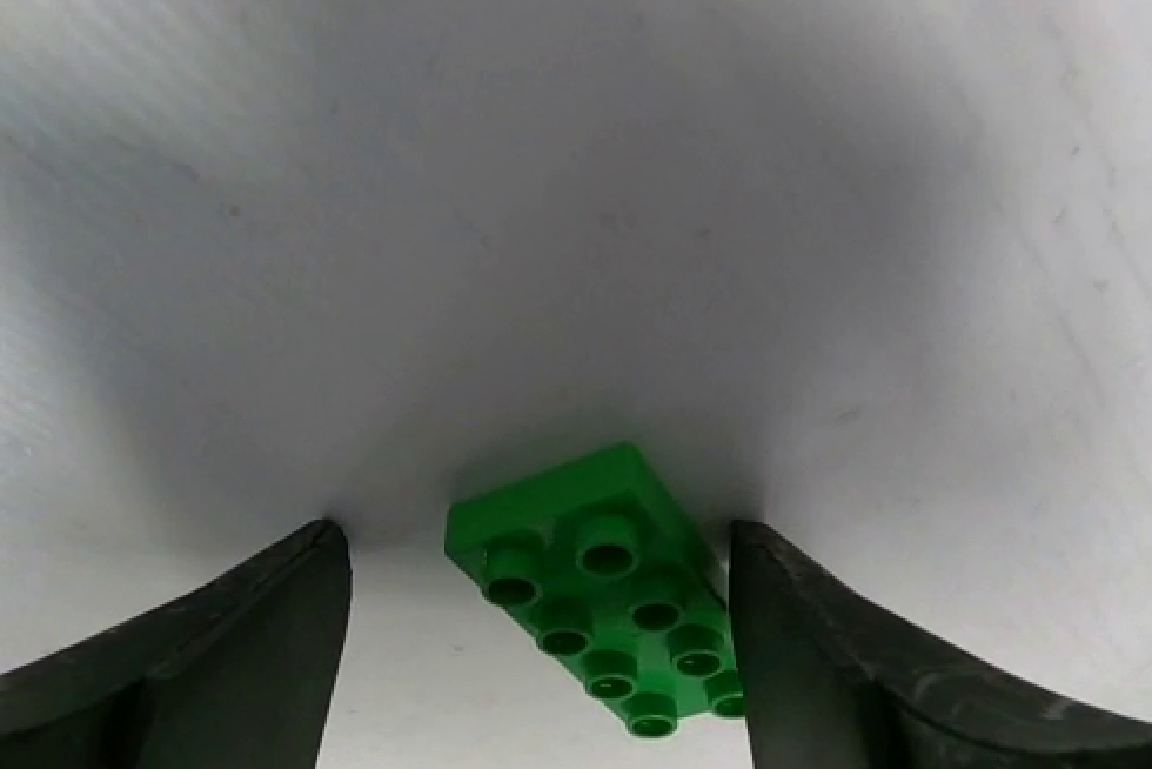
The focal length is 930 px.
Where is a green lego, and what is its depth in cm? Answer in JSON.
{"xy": [593, 558], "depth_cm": 13.3}
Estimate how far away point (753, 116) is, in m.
0.098
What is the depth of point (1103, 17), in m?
0.090
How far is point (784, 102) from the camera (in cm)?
9.7
